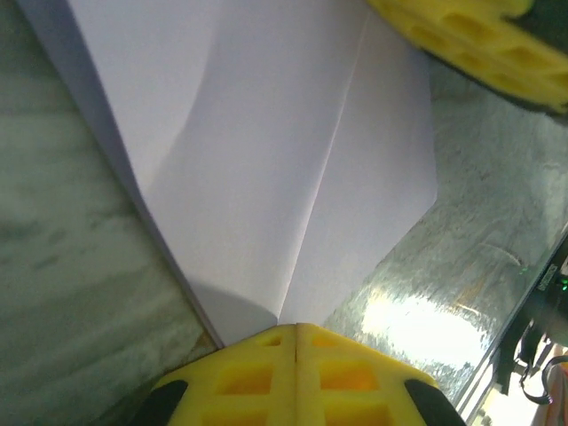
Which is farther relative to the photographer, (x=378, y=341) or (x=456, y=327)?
(x=456, y=327)

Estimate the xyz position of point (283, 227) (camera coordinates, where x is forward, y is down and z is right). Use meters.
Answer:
(0.083, 0.003, -0.001)

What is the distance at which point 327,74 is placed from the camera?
81 mm

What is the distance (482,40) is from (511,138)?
13.5cm

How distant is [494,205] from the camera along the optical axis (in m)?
0.186

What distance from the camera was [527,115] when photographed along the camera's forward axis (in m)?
0.191

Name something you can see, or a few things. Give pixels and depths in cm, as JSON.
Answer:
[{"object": "paper", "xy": [266, 160], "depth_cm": 7.5}]

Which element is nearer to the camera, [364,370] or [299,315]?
[364,370]

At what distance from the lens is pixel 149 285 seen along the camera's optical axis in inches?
2.50

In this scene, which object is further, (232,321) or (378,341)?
(378,341)

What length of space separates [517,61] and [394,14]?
3.0cm

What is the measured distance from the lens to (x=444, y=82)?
4.71 inches

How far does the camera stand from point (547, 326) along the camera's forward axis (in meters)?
0.314

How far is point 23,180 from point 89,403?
0.132ft

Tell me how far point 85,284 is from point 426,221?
117mm

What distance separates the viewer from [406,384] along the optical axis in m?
0.061

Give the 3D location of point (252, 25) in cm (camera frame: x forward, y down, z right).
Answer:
(6.6, -3.6, -0.7)

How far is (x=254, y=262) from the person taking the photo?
0.079m
